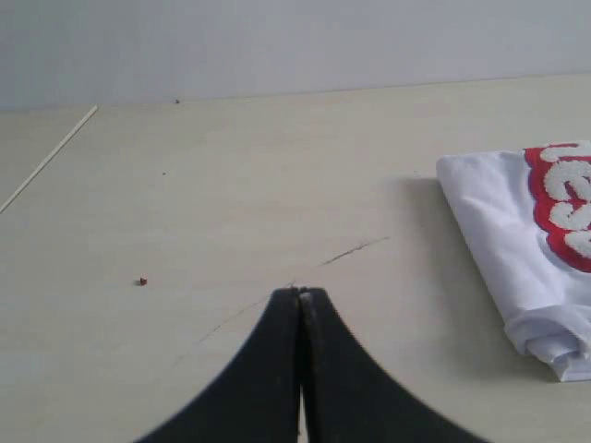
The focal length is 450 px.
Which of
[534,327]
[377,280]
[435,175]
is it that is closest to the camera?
[534,327]

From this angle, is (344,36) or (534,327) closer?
(534,327)

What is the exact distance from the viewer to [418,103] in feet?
1.972

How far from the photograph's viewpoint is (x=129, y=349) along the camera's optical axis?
1.060 feet

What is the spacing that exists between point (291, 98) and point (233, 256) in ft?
1.100

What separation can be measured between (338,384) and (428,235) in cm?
33.2

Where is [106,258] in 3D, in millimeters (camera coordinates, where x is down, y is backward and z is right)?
(51, -404, -165)

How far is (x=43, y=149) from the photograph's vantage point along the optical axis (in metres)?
0.581

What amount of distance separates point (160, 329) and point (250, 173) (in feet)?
0.691

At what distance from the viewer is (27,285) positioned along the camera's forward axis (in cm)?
38.5

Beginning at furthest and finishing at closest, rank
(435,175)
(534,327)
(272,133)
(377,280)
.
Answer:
(272,133) → (435,175) → (377,280) → (534,327)

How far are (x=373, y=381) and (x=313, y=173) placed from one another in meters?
0.416

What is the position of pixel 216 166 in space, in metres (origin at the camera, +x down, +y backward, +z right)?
(-0.039, -0.517, -0.088)

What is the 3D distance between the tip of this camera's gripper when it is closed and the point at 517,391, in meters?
0.215

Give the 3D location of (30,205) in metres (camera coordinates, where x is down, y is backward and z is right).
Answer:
(0.004, -0.483, -0.277)

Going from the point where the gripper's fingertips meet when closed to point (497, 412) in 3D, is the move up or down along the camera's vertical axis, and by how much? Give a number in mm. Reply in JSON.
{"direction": "down", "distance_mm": 89}

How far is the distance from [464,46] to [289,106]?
0.249 meters

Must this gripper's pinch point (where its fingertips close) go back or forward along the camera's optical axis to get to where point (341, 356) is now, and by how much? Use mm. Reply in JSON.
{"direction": "back", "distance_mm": 37}

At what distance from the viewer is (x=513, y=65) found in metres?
0.637

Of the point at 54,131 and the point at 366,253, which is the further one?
the point at 54,131

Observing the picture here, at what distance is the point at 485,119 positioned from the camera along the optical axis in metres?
0.548

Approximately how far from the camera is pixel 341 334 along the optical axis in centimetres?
9.0

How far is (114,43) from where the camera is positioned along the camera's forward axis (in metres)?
0.612

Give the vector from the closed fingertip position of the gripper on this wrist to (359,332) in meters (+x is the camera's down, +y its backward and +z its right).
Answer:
(0.059, -0.196, 0.044)

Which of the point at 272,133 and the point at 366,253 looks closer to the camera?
the point at 366,253

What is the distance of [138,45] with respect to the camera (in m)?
0.614

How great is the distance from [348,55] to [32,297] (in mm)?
476
